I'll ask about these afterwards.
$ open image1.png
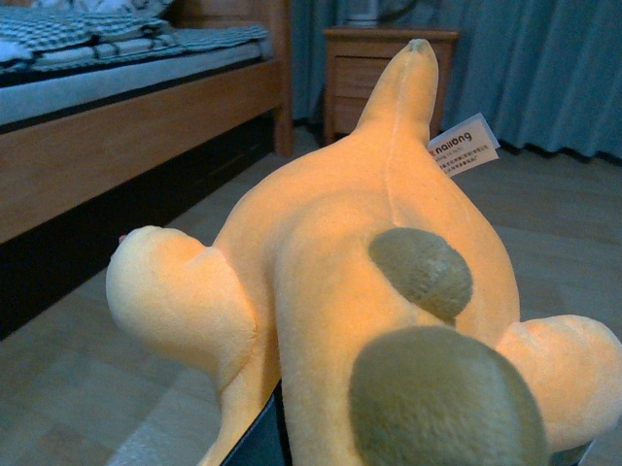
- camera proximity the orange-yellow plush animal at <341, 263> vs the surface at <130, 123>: the orange-yellow plush animal at <341, 263>
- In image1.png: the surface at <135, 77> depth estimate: 890 millimetres
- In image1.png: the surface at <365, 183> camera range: 130 millimetres
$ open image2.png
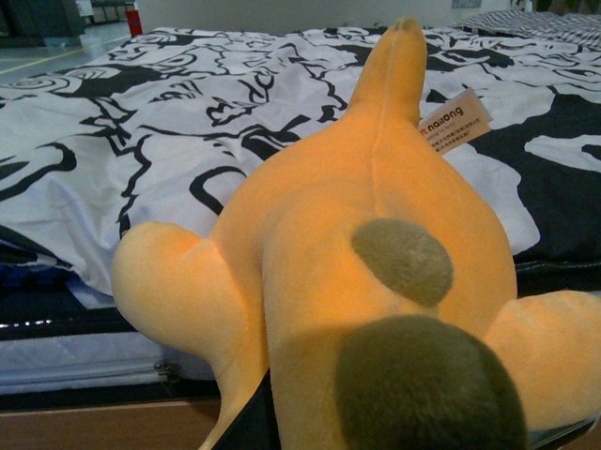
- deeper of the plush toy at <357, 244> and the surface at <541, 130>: the surface at <541, 130>
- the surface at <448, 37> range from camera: 1131 millimetres
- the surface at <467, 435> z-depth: 50 millimetres
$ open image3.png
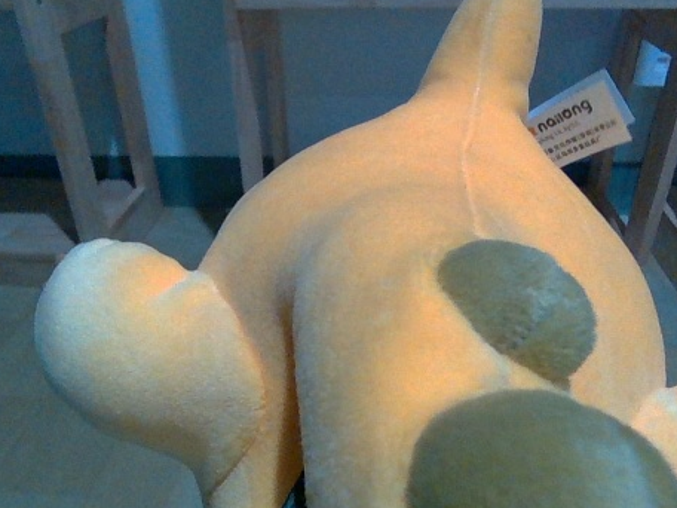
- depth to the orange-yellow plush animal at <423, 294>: 70 millimetres
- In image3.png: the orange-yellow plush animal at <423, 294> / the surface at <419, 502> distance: 23 millimetres
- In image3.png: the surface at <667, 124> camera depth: 925 millimetres
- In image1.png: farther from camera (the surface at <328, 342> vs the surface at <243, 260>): the surface at <243, 260>
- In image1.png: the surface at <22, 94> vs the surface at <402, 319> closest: the surface at <402, 319>
